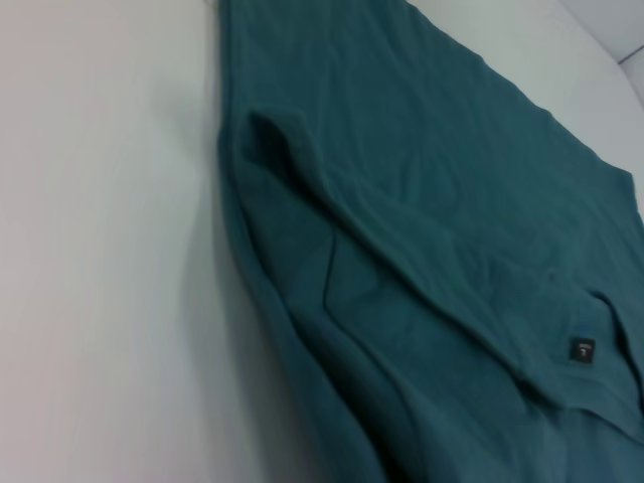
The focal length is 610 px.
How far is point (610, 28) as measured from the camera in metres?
1.006

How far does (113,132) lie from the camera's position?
0.713 feet

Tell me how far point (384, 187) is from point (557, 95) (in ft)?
1.432

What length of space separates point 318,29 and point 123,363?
248 millimetres

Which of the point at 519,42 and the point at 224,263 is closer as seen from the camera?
the point at 224,263

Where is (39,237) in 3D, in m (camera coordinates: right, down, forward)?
(-0.079, -0.002, 0.178)

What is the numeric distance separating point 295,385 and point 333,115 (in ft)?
0.523

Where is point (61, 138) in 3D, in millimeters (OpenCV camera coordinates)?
(-82, -35, 201)

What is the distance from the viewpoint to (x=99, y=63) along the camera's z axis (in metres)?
0.229

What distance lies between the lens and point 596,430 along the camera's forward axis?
339 millimetres

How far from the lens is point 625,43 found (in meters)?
1.031

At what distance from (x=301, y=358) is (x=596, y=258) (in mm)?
350

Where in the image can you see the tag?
[583,349]

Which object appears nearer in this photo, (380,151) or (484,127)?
(380,151)

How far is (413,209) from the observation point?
326mm

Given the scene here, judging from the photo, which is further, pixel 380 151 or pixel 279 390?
pixel 380 151

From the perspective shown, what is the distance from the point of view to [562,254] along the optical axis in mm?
436

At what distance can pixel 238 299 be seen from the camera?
22.0cm
